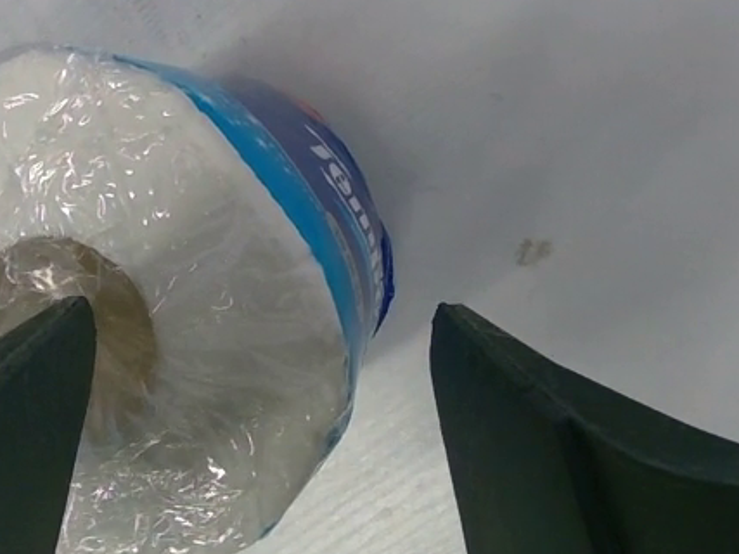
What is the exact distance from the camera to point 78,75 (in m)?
0.130

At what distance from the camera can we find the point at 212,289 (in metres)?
0.133

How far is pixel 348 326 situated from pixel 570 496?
60 millimetres

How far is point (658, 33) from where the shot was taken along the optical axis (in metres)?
0.222

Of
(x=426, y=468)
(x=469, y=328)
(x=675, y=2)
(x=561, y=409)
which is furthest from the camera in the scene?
(x=426, y=468)

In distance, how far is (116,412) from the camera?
0.451 ft

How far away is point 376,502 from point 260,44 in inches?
6.10

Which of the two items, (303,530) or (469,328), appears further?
(303,530)

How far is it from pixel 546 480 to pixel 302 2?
17.9cm

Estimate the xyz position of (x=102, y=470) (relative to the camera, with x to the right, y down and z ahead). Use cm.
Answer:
(-5.0, 3.6, 13.9)

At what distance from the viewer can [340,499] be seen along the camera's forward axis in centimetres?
25.8

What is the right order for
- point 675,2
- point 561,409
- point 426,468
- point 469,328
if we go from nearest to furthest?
point 561,409 < point 469,328 < point 675,2 < point 426,468

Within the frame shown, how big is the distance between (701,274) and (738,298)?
12 millimetres

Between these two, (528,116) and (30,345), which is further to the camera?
(528,116)

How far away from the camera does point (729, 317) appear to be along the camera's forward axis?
0.236m

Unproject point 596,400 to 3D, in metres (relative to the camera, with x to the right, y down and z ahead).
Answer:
(0.028, 0.015, 0.099)

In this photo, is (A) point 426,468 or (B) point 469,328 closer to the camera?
(B) point 469,328

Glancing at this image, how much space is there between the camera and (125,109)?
0.425ft

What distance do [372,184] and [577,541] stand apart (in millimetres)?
165

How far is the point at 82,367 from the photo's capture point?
0.431ft

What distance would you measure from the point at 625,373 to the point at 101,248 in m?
0.169

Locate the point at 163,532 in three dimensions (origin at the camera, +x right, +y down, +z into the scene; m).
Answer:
(-0.039, 0.048, 0.140)

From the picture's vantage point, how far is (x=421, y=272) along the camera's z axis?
0.241m
